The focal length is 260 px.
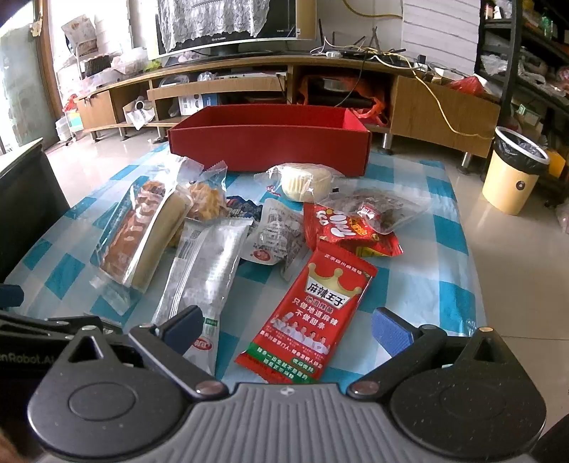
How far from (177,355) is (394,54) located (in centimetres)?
116.8

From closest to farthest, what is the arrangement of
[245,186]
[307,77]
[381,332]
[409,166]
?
[381,332] → [245,186] → [409,166] → [307,77]

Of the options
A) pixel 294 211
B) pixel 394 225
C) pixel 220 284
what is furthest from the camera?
pixel 294 211

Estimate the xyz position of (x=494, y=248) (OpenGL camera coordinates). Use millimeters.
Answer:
(635, -3, -631)

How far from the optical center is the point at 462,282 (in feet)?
0.772

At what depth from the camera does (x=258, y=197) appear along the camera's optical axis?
0.330m

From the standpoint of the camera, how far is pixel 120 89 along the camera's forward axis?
44.83 inches

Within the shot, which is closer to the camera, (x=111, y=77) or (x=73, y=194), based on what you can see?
(x=73, y=194)

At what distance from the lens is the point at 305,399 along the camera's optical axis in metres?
0.053

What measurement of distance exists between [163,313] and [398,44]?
4.546 feet

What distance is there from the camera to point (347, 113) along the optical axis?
0.442m

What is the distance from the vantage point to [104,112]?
1.189 metres

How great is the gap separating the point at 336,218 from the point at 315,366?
0.163 metres

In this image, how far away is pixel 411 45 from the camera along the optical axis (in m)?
0.863

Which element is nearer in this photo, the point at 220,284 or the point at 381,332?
the point at 381,332

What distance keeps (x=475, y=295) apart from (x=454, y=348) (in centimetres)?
21.7

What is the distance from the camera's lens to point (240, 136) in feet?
1.077

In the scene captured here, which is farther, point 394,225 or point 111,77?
point 111,77

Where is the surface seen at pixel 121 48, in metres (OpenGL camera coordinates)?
(-1.091, 1.306, -1.105)

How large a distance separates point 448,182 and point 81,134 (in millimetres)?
2519

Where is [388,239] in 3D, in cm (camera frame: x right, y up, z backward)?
(10.2, 0.9, -25.5)

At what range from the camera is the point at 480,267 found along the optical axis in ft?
1.915

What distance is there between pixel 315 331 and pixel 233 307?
0.242 feet
